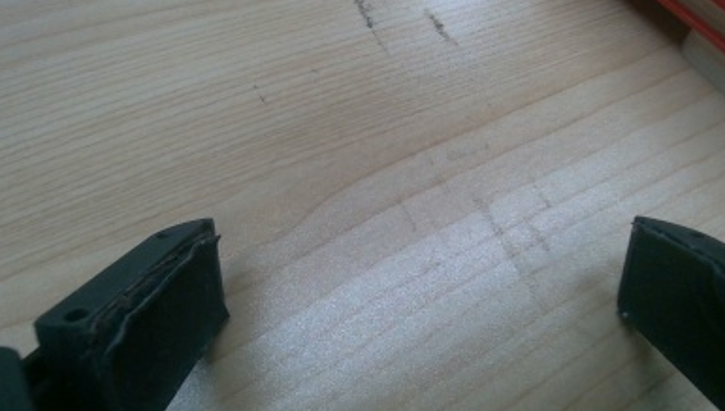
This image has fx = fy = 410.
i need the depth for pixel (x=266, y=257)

10.5 cm

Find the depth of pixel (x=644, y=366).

8.9 cm

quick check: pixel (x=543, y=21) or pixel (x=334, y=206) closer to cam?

pixel (x=334, y=206)

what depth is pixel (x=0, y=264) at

10.7 cm

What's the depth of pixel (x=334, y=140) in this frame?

12.0 cm

